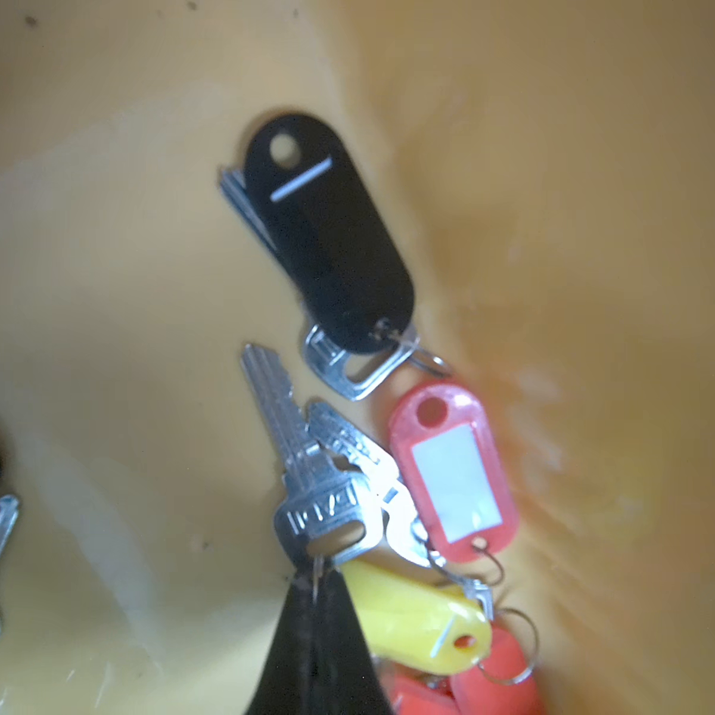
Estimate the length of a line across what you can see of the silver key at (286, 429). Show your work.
Physical span ≈ 5.4 cm
Edges: (249, 345), (346, 561)
Span in the image = √((346 - 249)² + (561 - 345)²) = 237 px
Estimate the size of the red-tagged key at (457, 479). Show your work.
Physical span ≈ 3.9 cm
Edges: (420, 385), (480, 538)
Span in the image = √((480 - 420)² + (538 - 385)²) = 164 px
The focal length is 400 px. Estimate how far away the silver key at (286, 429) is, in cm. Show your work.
Depth = focal length · physical span / span in the image = 400 · 5.4 / 237 = 9.1 cm
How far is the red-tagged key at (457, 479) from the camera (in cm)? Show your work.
Depth = focal length · physical span / span in the image = 400 · 3.9 / 164 = 9.5 cm
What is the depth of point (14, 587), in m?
0.091
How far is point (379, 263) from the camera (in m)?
0.084
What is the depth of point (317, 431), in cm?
9.2
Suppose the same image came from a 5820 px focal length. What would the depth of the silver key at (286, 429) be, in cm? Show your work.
Depth = focal length · physical span / span in the image = 5820 · 5.4 / 237 = 132.6 cm
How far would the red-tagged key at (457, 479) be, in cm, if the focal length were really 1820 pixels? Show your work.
Depth = focal length · physical span / span in the image = 1820 · 3.9 / 164 = 43.3 cm
